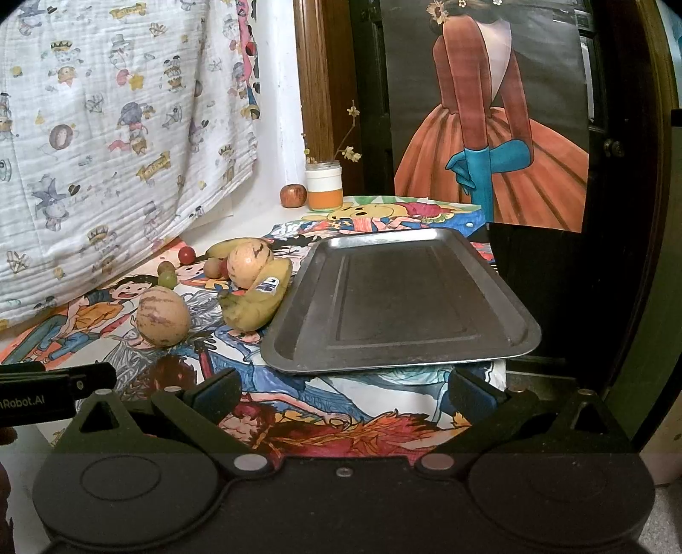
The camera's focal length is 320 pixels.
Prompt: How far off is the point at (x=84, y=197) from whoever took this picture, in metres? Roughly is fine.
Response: 0.30 m

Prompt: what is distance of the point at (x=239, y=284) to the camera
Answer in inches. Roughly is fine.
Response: 13 in

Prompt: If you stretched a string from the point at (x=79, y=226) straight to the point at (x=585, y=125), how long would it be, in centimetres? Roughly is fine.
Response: 115 cm

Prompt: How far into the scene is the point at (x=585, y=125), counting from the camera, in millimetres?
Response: 616 mm

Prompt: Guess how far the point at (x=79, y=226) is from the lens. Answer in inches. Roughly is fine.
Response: 12 in

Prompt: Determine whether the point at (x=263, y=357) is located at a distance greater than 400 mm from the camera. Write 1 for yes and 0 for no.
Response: 0

